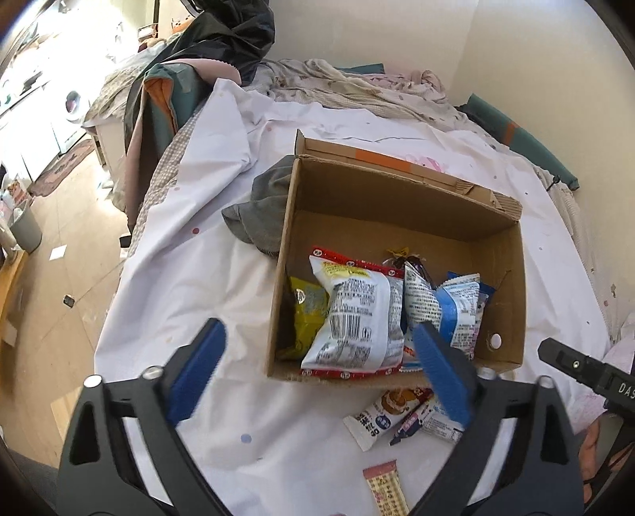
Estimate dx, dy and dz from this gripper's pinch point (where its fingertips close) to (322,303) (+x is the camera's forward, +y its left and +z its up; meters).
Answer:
(0.095, -0.003, -0.011)

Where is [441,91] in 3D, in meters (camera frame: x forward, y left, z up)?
(1.138, -0.769, 1.024)

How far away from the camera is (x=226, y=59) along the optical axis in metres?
0.476

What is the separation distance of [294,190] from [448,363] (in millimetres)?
167

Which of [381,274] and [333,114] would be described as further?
[333,114]

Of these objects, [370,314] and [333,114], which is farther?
[333,114]

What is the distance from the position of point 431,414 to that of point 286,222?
9.48 inches

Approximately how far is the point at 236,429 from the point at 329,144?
0.398 meters

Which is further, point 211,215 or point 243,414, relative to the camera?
point 211,215

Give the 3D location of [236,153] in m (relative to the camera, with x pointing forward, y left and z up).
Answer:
(0.398, 0.148, 0.181)

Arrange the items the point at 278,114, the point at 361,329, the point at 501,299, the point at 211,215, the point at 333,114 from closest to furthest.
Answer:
1. the point at 361,329
2. the point at 501,299
3. the point at 211,215
4. the point at 278,114
5. the point at 333,114

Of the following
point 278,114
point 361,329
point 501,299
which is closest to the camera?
point 361,329

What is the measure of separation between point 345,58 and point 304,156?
5.110ft

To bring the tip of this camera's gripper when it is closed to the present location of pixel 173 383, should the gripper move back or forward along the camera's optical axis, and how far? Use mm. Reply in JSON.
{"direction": "back", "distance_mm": 70}

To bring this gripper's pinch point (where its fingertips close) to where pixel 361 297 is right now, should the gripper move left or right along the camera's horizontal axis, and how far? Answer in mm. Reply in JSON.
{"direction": "right", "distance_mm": 32}

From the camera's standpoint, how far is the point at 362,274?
7.51 inches

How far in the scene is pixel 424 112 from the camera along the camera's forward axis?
765mm

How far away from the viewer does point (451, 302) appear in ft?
0.650

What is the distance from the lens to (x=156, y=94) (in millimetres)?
294

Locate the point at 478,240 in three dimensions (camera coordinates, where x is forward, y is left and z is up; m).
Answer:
(0.304, -0.235, 0.020)

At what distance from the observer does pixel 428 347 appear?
0.090 m

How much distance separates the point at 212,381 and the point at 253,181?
29.5 cm

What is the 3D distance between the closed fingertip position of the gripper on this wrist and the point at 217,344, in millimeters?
57

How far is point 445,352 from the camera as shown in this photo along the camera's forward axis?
0.264ft

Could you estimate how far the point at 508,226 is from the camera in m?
0.243

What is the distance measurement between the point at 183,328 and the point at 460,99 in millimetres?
1968

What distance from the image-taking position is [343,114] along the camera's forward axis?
2.282ft
